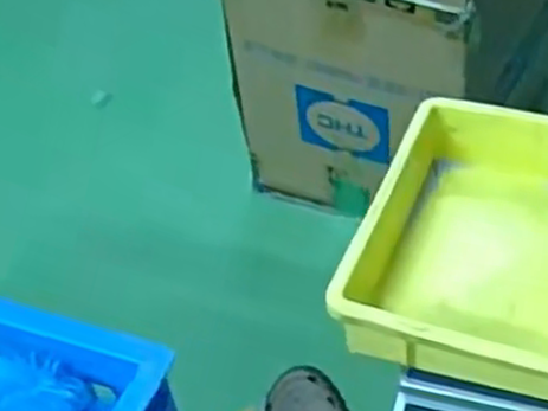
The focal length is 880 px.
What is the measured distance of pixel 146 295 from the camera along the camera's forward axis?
186.1cm

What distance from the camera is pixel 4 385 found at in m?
0.735

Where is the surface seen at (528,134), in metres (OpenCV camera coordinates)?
(0.206, -0.059, 0.693)

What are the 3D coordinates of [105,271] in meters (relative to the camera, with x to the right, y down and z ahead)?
(-0.308, 0.128, 1.778)

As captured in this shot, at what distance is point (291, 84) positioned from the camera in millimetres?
1294

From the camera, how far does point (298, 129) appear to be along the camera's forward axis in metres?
1.339

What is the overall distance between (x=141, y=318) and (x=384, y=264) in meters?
1.278

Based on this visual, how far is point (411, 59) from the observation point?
1.128 metres

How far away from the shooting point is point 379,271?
64.3 cm

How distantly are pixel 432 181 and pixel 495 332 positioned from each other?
0.564 feet

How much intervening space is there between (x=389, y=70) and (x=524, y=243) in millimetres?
541

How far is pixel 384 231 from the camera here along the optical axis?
648 millimetres

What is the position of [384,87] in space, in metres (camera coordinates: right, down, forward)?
(0.149, -0.160, 1.188)

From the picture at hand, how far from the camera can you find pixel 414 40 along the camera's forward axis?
3.644ft

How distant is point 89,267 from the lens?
1.780 metres
